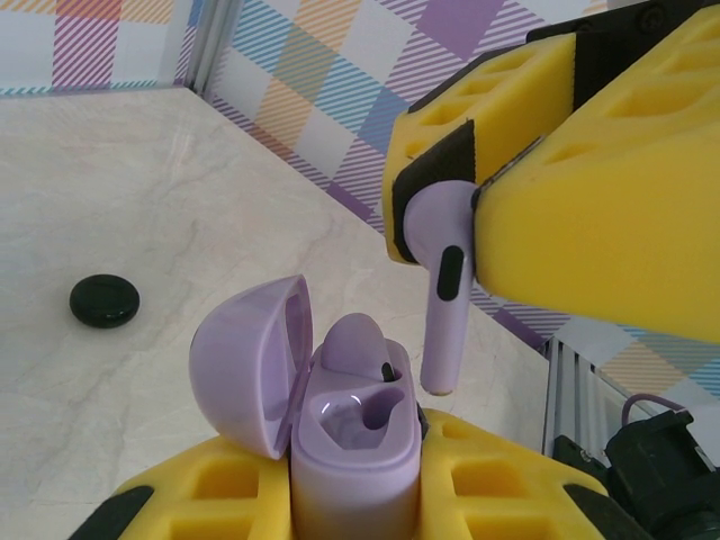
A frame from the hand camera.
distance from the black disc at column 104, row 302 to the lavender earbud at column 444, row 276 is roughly 34.4 cm
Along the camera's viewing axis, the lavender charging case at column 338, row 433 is 7.5 cm out.
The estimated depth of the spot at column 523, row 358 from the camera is 61.1 cm.
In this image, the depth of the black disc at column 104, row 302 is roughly 34.0 cm.
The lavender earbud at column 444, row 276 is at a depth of 6.6 cm.
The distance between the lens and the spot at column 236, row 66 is 74.8 cm.
